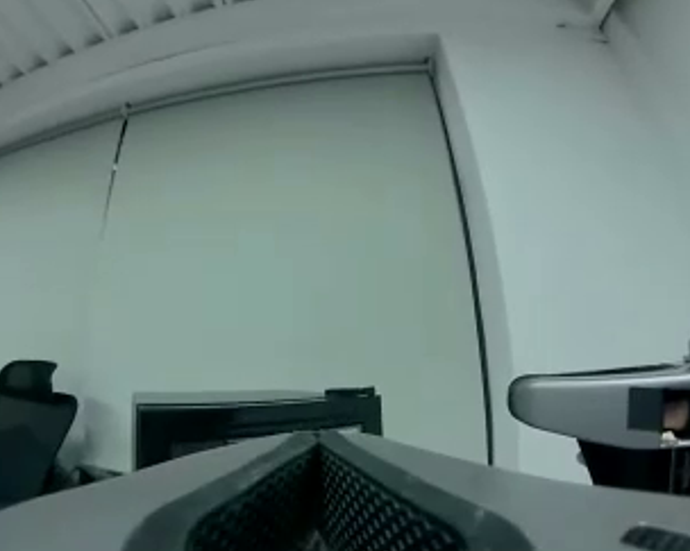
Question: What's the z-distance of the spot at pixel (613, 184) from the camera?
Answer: 1.223 m

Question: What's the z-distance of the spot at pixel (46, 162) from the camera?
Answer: 1.679 m

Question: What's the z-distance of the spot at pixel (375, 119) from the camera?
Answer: 1.580 m

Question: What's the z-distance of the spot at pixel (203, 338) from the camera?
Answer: 1.357 m

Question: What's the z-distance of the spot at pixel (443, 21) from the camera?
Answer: 1.453 m

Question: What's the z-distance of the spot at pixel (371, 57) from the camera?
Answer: 1.599 m

